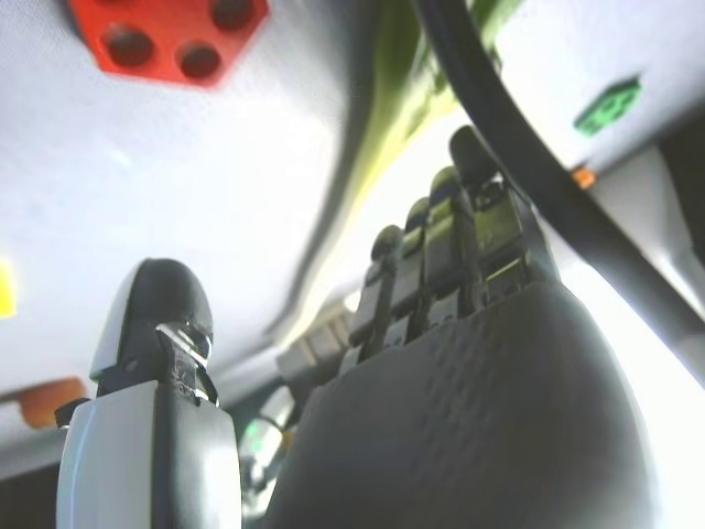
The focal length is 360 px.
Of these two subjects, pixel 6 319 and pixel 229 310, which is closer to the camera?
pixel 6 319

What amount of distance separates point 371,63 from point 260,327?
0.308 m

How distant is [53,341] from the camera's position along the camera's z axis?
239 millimetres

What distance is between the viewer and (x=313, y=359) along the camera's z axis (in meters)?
0.458

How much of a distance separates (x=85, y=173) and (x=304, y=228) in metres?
0.132

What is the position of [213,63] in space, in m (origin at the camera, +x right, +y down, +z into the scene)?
(-0.059, -0.078, 0.132)

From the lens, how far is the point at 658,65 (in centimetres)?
36.2

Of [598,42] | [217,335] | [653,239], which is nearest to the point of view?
[598,42]

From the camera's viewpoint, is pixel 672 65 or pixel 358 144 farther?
pixel 672 65

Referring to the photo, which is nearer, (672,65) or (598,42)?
(598,42)

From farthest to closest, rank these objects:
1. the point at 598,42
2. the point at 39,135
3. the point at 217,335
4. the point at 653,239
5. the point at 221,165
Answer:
the point at 653,239 → the point at 217,335 → the point at 598,42 → the point at 221,165 → the point at 39,135

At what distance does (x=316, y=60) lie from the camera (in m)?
0.154

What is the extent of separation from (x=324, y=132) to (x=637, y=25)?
27.0cm

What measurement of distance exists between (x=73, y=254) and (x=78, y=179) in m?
0.054

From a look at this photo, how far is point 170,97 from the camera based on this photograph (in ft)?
0.454

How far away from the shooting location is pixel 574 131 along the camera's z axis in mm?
408

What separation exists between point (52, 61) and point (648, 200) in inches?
37.02

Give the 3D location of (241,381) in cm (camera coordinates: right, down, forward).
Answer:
(-21.7, 17.7, 59.0)

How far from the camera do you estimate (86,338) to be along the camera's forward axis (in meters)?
0.255

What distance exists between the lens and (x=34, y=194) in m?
0.145

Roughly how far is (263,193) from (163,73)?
0.089 metres

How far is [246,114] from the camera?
0.160 metres

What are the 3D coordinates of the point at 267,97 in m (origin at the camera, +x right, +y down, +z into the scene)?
(-0.047, -0.078, 0.158)
